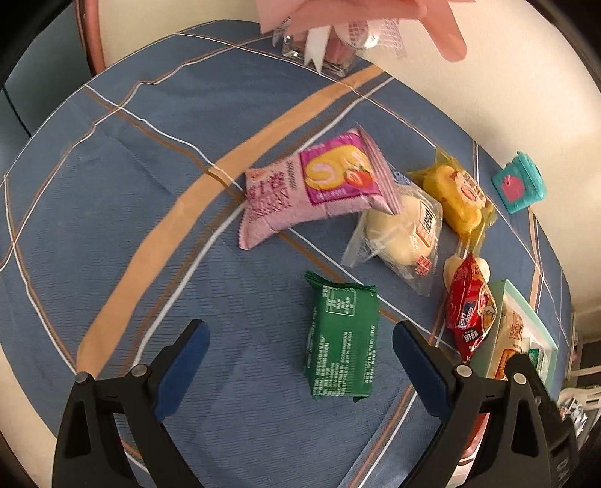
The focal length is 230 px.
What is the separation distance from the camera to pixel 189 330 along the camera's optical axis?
0.083m

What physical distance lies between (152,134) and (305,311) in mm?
207

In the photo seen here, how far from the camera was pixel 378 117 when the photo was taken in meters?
0.227

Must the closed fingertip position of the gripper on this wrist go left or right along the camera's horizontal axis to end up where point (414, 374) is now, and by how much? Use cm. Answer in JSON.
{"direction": "right", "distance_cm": 4.7}

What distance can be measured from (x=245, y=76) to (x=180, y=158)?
5.90 inches

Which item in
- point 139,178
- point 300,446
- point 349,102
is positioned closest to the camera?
point 300,446

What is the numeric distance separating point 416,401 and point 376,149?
190 mm

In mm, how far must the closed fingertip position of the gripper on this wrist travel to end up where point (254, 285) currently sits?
37

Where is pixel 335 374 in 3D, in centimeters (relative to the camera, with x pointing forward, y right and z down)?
(11.7, 2.0, 6.6)

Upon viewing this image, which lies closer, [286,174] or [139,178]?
[286,174]

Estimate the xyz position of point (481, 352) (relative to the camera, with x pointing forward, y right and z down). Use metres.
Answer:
(0.149, 0.167, 0.087)

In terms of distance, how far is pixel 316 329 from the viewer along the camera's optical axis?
12.5cm

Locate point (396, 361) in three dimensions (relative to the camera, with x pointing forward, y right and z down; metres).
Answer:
(0.151, 0.073, 0.078)

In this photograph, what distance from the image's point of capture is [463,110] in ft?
0.876

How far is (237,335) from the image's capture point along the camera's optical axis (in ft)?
0.441

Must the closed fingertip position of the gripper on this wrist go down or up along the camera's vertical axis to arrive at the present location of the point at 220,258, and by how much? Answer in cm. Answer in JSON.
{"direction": "up", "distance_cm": 3.4}

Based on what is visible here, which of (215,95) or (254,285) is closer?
(254,285)

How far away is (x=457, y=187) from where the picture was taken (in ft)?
0.558

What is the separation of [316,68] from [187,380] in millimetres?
296

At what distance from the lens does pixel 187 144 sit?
0.163 m

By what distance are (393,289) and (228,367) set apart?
5.14 inches

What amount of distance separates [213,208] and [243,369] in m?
0.110

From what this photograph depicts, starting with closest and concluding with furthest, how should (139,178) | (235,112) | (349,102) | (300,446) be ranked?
1. (300,446)
2. (139,178)
3. (235,112)
4. (349,102)

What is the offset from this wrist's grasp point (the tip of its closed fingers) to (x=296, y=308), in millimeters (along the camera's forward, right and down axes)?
(17, -2, -2)

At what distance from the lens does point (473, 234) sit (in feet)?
0.606

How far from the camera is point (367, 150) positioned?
0.405 feet

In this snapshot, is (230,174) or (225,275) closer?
(225,275)
